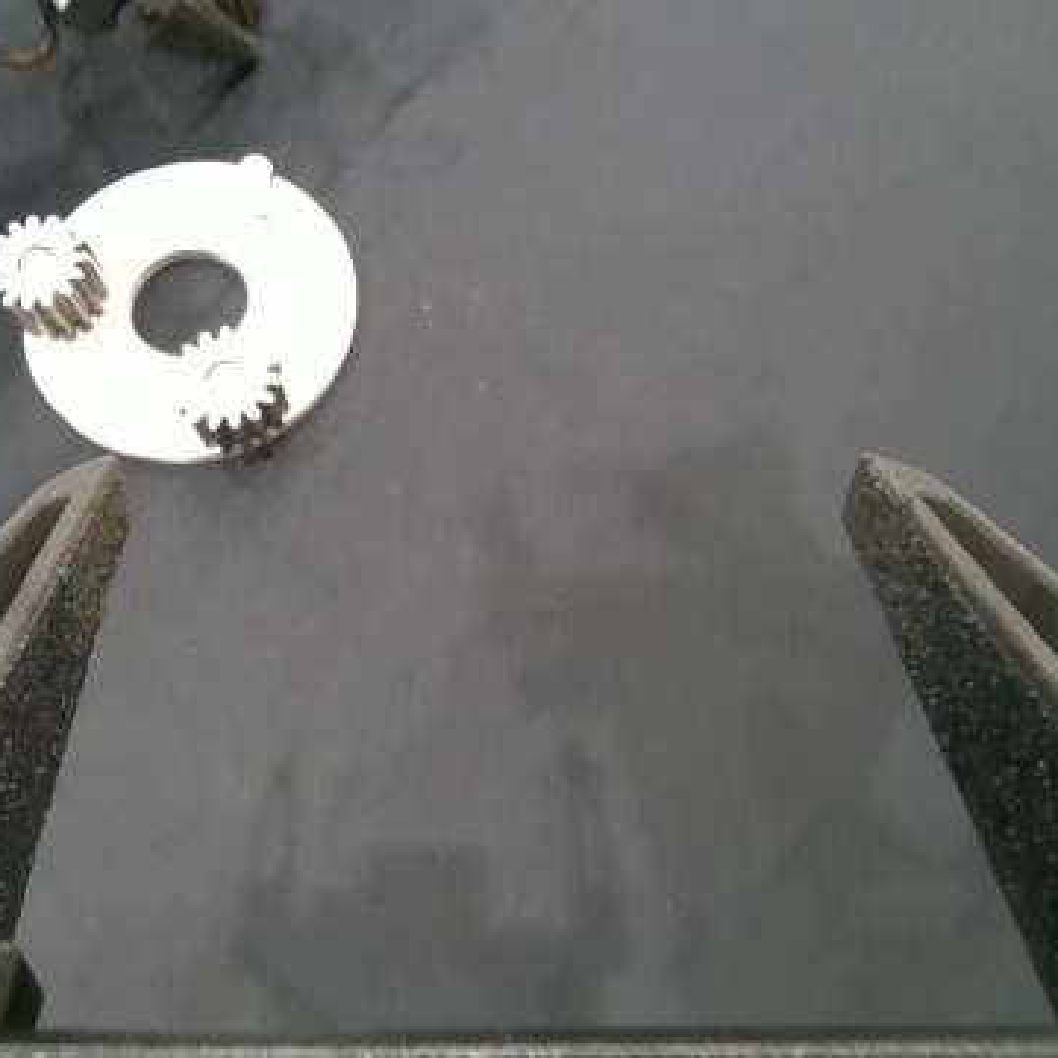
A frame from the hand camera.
Can I get the width of the gear near x=42, y=274 (millimeters)? Digits only. Answer: 47
depth of the gear near x=42, y=274
I need it in millimeters. Digits only. Answer: 376
